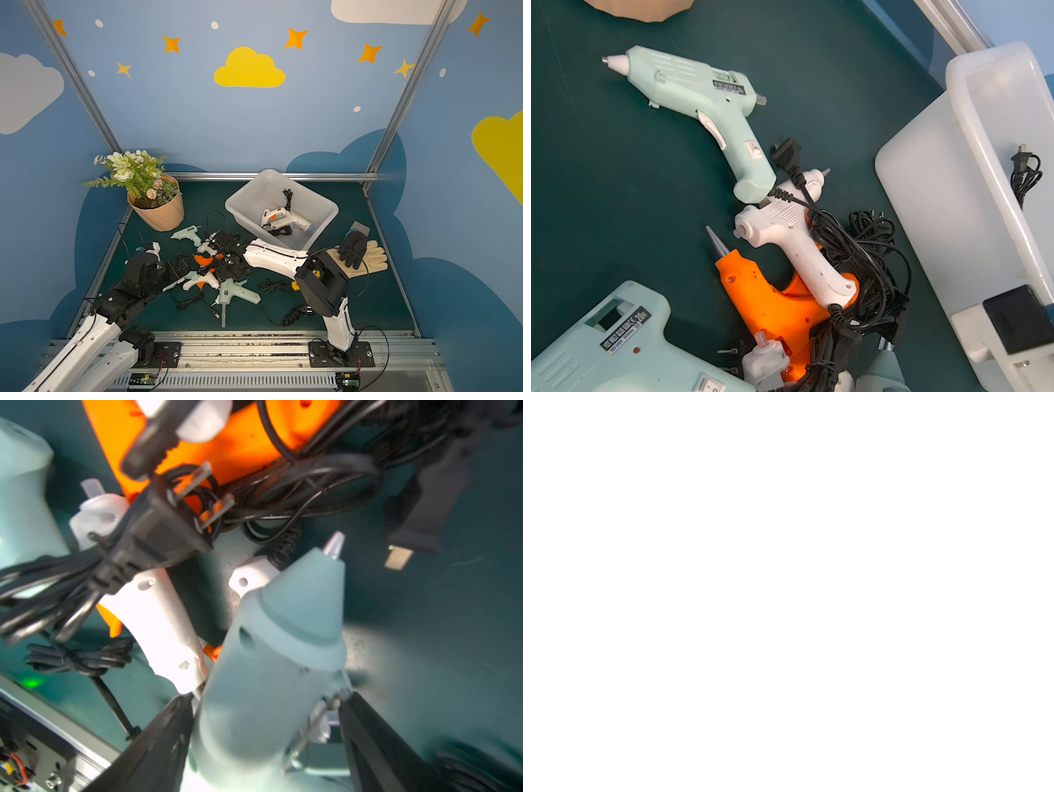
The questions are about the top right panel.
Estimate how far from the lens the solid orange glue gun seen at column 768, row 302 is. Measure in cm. 21.3
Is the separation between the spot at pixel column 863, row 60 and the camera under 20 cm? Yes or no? No
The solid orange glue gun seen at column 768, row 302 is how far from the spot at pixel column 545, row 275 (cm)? 13.5
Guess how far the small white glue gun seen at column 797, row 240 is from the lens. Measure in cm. 23.3
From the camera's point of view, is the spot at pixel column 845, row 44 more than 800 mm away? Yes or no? No
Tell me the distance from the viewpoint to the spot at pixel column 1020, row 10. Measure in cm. 49.1
